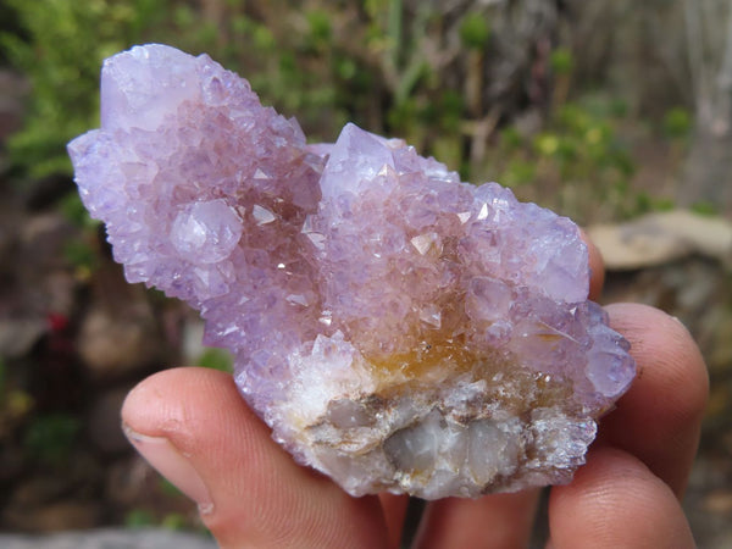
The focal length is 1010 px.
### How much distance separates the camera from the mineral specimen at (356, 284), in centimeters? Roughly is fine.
11

